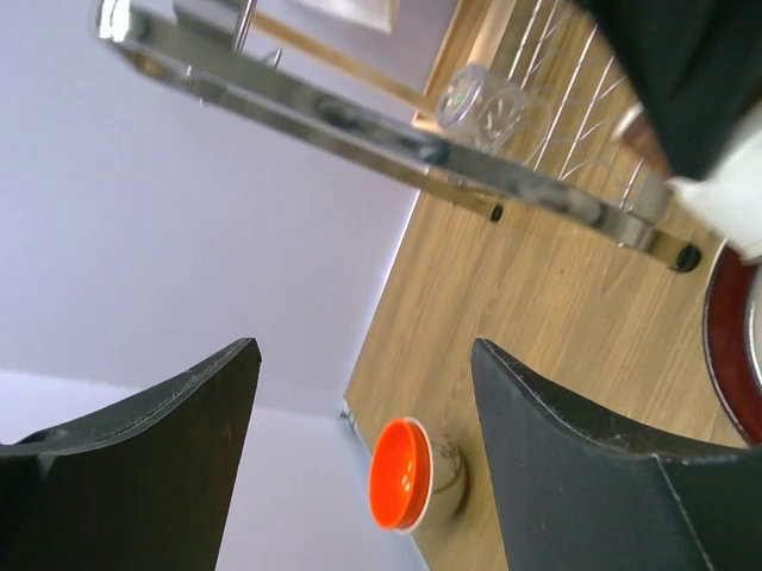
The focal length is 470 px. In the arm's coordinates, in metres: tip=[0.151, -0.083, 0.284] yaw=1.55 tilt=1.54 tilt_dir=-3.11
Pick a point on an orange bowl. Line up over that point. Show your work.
Orange bowl: at (400, 466)
Spot straight below the gripper: right of the picture
Offset right in the picture: about -0.359 m
Offset up in the picture: about 0.081 m
Picture right, in the arm's axes = (cos(yaw), sin(yaw)) = (cos(1.55), sin(1.55)) = (0.021, 1.000)
Picture up, in the arm's axes = (-sin(yaw), cos(yaw)) = (-1.000, 0.021)
Move = offset right * picture right + offset up * picture up = -0.359 * (0.021, 1.000) + 0.081 * (-1.000, 0.021) = (-0.089, -0.357) m
Goal = tip + move = (0.151, -0.083) + (-0.089, -0.357) = (0.062, -0.440) m
Distance to move = sqrt((-0.089)^2 + (-0.357)^2) = 0.368 m
Already lined up (within 0.02 m)? 0.368 >= 0.02, so no
